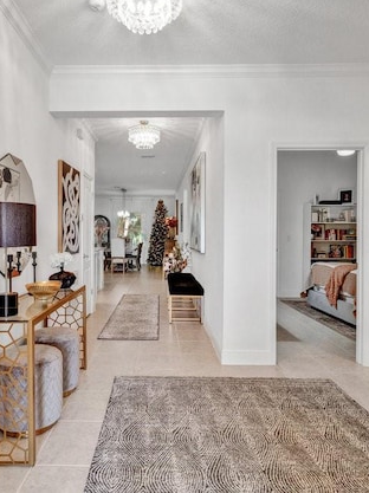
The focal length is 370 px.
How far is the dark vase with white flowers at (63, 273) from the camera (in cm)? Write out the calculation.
Endpoints: (63, 252), (63, 289)
Physical size: about 29.5 cm
Apparent size = 289 - 252 = 37 px
Depth = focal length * physical size / apparent size = 370 * 29.5 / 37 = 295.0 cm
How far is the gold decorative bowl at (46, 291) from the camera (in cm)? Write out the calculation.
Endpoints: (26, 289), (61, 284)
Physical size: about 22.9 cm
Apparent size = sqrt((61 - 26)^2 + (289 - 284)^2) = 35 px
Depth = focal length * physical size / apparent size = 370 * 22.9 / 35 = 242.1 cm
